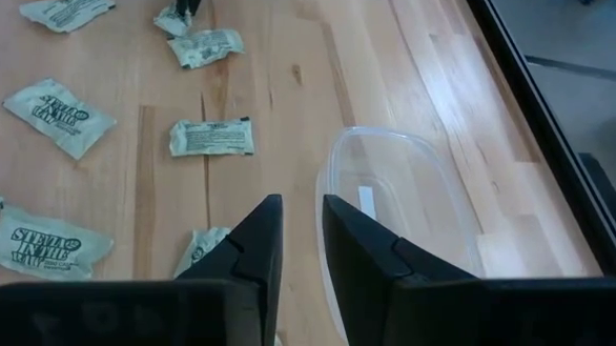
From the jaws, how far left or right is the packet at (44, 104), in millimeters? Roughly is fine. Tell me briefly.
Looks like 159 mm to the left.
how far is the packet at (44, 104) in front of gripper along the direction its pointing
[millimeters] Roughly is fine. Tell me briefly.
I'd say 117 mm.
